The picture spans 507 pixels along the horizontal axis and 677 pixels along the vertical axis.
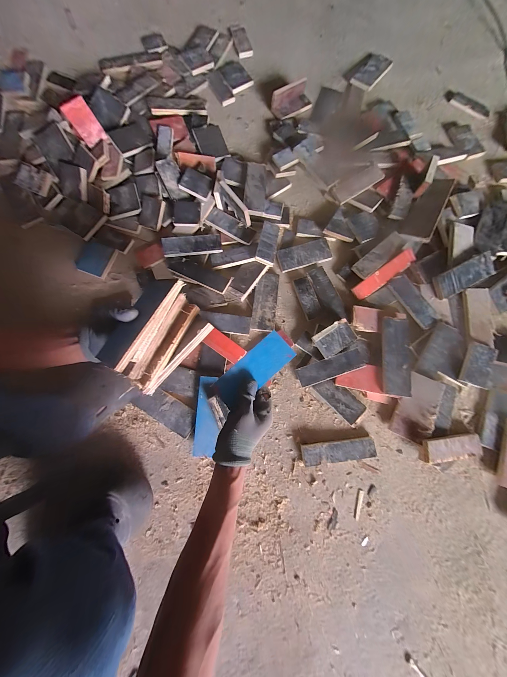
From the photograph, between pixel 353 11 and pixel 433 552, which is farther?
pixel 353 11

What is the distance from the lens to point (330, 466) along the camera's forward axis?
507 millimetres

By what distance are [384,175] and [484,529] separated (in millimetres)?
943

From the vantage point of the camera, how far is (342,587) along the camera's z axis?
0.464 m

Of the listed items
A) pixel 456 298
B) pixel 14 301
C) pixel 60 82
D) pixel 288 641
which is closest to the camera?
pixel 288 641

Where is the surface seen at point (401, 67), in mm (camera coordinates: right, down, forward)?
(518, -950, 758)

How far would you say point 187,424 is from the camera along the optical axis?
1.670 ft

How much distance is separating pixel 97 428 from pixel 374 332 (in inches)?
28.41

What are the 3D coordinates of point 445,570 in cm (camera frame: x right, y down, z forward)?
(42.3, 51.0, 47.6)

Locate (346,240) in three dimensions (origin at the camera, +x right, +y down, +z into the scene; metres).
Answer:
(0.266, -0.281, 0.618)

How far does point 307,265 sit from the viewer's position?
61.4 cm

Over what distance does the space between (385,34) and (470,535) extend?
1586 mm

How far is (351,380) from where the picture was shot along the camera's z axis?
529 millimetres

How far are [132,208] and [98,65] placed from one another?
61.9 centimetres

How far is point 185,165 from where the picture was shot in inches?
24.27

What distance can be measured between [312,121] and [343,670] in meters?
1.407

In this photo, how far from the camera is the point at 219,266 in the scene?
59.5 cm

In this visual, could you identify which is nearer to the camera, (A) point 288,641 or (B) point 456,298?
(A) point 288,641

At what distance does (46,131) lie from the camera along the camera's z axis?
0.625 metres

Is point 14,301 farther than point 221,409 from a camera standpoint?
Yes

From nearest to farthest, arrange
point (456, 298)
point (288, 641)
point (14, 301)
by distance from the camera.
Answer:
point (288, 641), point (456, 298), point (14, 301)

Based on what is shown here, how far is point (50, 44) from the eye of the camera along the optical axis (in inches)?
29.99

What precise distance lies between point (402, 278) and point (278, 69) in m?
0.851
